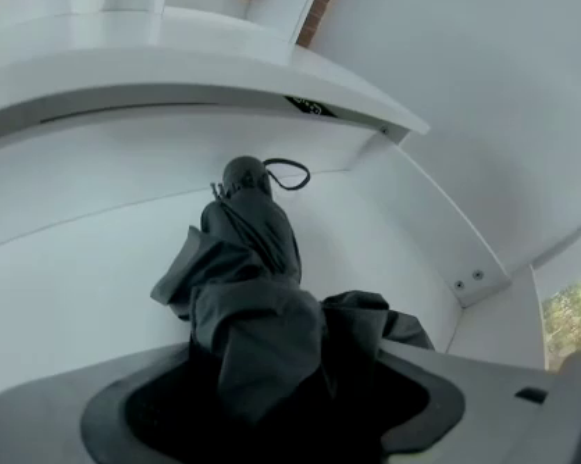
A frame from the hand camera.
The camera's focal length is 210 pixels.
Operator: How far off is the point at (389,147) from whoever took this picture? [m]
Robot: 0.278 meters
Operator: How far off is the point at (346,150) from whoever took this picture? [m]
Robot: 0.276 meters
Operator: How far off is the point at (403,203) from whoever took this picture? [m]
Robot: 0.286 meters
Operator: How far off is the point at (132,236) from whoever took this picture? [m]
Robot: 0.131 meters
